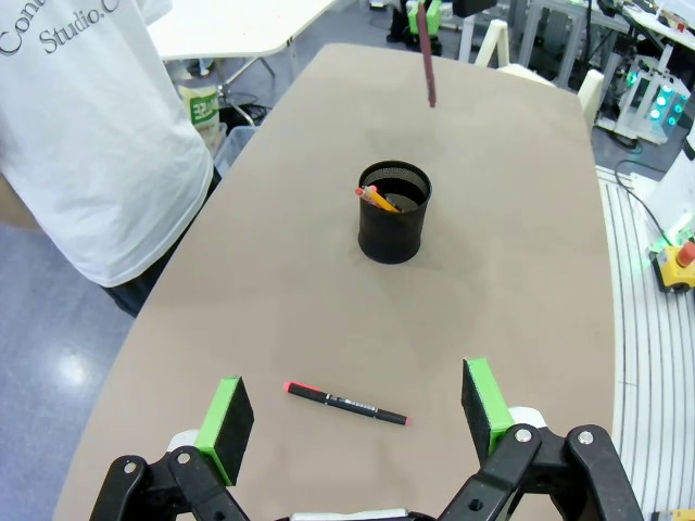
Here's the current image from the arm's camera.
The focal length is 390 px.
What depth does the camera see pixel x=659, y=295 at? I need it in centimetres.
Approx. 60.3 centimetres
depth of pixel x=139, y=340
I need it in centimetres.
Approx. 44.5 centimetres
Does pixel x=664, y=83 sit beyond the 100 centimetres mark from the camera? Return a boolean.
True
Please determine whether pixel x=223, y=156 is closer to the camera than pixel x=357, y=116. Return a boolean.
False
